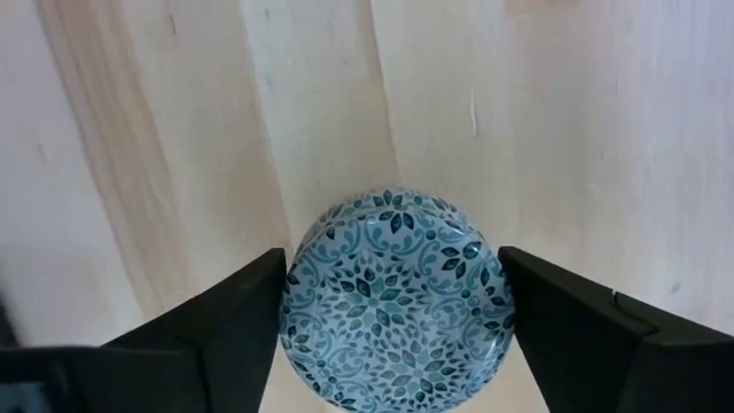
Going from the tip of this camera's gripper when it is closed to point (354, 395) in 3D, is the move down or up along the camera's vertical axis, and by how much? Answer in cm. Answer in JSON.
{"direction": "down", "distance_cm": 3.0}

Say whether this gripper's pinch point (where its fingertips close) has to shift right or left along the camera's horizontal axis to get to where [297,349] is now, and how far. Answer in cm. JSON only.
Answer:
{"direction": "left", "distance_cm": 2.8}

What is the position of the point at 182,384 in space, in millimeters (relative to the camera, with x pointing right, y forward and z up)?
(-27, 54, -26)

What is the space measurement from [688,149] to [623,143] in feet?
0.07

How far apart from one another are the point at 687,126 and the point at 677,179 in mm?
18

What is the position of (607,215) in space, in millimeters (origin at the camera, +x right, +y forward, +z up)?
(87, 134, -3)

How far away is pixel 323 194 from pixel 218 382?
85 mm

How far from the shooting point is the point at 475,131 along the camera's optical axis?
0.13 metres

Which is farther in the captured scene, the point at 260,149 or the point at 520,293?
the point at 260,149

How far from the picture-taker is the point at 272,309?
3.52 inches

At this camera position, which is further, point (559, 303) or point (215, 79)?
point (215, 79)

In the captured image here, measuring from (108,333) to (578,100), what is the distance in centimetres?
21.2

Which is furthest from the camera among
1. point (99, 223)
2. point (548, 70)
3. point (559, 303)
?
point (99, 223)

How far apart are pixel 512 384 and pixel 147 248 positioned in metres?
0.16

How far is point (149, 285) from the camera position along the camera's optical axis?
15.7 cm

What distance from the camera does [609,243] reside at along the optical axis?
0.446 feet

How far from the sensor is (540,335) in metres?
0.08

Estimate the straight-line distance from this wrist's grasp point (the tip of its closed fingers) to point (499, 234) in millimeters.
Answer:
50

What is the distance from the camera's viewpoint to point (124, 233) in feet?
0.50

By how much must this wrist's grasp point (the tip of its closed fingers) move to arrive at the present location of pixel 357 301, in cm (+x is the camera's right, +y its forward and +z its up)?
(-1.3, -1.9, -0.4)

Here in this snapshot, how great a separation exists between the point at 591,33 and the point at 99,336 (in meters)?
0.23

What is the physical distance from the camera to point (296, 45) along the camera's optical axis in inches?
5.17

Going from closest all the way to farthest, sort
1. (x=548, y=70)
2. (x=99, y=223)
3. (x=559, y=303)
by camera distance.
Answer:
1. (x=559, y=303)
2. (x=548, y=70)
3. (x=99, y=223)

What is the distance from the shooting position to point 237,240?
5.86 inches

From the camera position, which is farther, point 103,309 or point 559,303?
point 103,309

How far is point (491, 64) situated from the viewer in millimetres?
127

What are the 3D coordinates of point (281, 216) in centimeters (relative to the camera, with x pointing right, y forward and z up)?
(-3.3, 14.5, -0.4)
